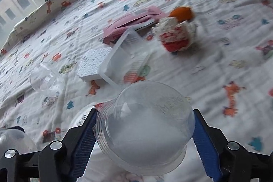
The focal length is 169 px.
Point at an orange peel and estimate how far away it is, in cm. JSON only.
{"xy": [180, 14], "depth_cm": 29.2}
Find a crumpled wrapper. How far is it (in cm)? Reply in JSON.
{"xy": [176, 36], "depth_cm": 22.9}
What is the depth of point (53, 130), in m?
0.244
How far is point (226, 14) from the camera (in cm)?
27.4
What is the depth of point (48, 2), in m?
0.521
